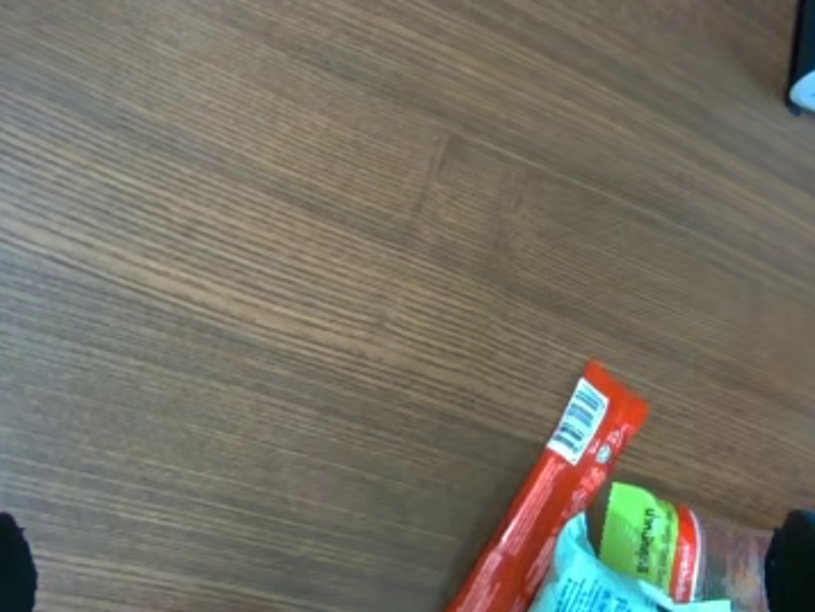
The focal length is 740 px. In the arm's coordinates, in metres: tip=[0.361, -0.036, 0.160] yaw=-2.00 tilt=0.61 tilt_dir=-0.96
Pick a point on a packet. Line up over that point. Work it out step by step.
Packet: at (601, 419)
Spot straight below the gripper: (230, 414)
Error right in the image ≈ 0.151 m
Error up in the image ≈ -0.005 m
Image right, in the arm's axes = (cos(yaw), sin(yaw)) = (cos(-2.00), sin(-2.00)) = (-0.416, -0.909)
Image up, in the arm's axes = (-sin(yaw), cos(yaw)) = (0.909, -0.416)
Move = error right × image right + error up × image up = 0.151 × (-0.416, -0.909) + (-0.005) × (0.909, -0.416) = (-0.067, -0.135) m
Target = tip + move = (0.361, -0.036) + (-0.067, -0.135) = (0.294, -0.171) m
Length of the move = √((-0.067)² + (-0.135)²) = 0.151 m
Lined up to begin with (within 0.02 m)? 0.151 ≥ 0.02, so no
